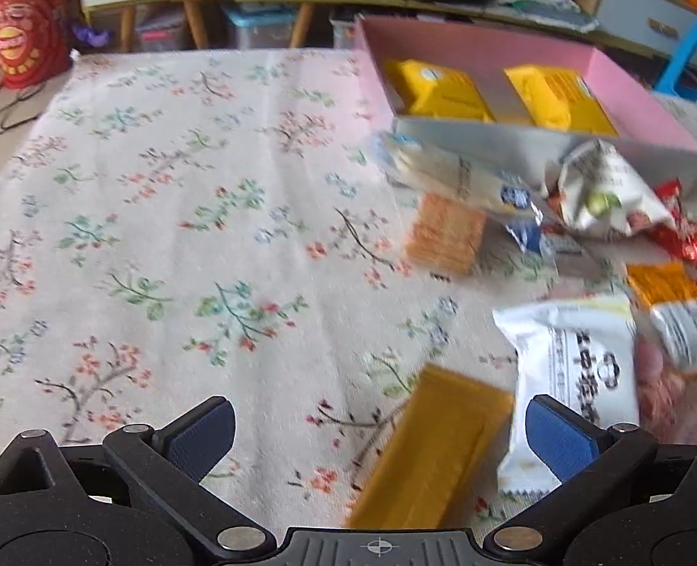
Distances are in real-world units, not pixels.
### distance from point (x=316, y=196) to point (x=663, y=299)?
20.4 centimeters

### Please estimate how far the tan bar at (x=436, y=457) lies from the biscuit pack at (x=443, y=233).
11.1 centimeters

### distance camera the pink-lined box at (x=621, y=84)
36.7 centimeters

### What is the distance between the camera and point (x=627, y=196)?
21.5 centimeters

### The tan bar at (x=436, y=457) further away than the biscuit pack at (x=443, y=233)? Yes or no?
No

